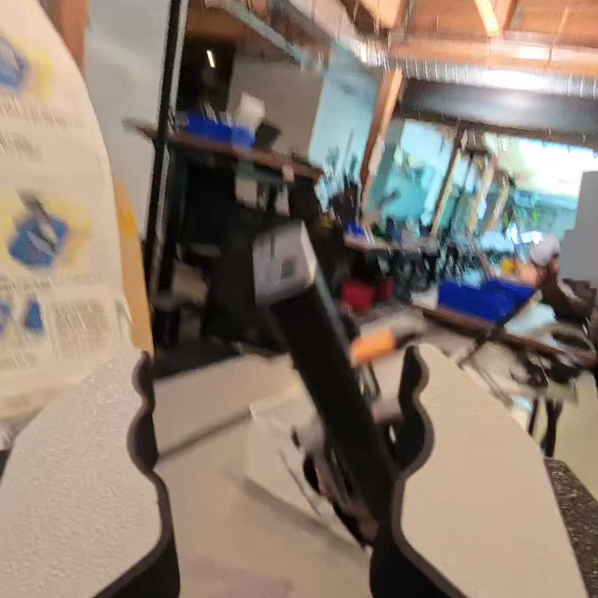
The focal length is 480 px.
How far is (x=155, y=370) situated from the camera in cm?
153.7

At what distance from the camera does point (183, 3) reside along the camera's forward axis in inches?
82.09

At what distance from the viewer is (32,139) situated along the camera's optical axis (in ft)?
1.494

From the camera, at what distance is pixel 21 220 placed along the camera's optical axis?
0.433 m

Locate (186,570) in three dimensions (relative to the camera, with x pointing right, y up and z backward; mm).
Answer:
(-110, -266, -429)

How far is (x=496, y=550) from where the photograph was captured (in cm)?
6.7

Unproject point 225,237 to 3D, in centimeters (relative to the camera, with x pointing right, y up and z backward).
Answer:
(-28.8, 21.0, -192.6)

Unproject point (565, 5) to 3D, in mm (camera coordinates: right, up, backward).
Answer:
(2711, 2901, -5673)

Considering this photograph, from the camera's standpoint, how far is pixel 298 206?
165.58 inches

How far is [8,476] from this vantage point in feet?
0.253

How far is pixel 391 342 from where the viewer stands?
0.218 m

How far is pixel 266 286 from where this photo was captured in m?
0.186

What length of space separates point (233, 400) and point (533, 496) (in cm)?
78.2
